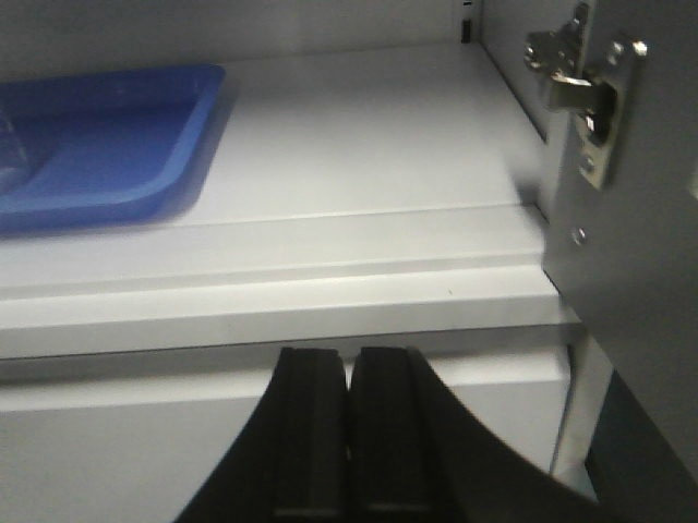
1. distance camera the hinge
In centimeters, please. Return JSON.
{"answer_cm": 20.6}
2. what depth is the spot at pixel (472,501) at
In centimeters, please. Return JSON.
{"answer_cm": 6.4}
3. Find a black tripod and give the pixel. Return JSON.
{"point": null}
